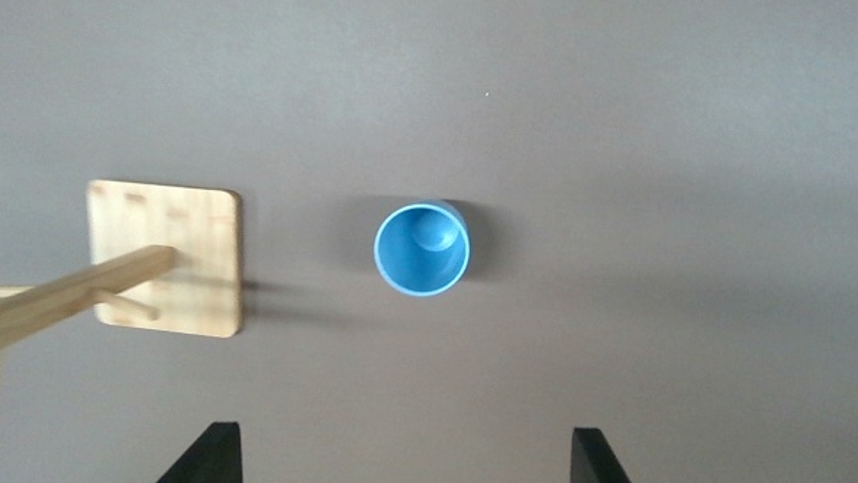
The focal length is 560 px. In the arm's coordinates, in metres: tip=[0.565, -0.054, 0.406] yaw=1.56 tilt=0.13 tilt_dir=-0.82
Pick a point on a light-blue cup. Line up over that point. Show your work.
Light-blue cup: pixel (423, 240)
Where the gripper would land: (467, 247)
Gap right in the image: about -0.047 m
Gap up in the image: about -0.003 m
Image right, in the arm's axes = (cos(yaw), sin(yaw)) = (cos(1.56), sin(1.56)) = (0.011, 1.000)
Image up, in the arm's axes = (-sin(yaw), cos(yaw)) = (-1.000, 0.011)
Move = gap right * image right + gap up * image up = -0.047 * (0.011, 1.000) + (-0.003) * (-1.000, 0.011) = (0.002, -0.047) m
New position = tip + move = (0.565, -0.054) + (0.002, -0.047) = (0.567, -0.101) m
Length of the move = sqrt(0.002^2 + (-0.047)^2) = 0.047 m
Lined up before moving (within 0.02 m)? 0.047 >= 0.02, so no
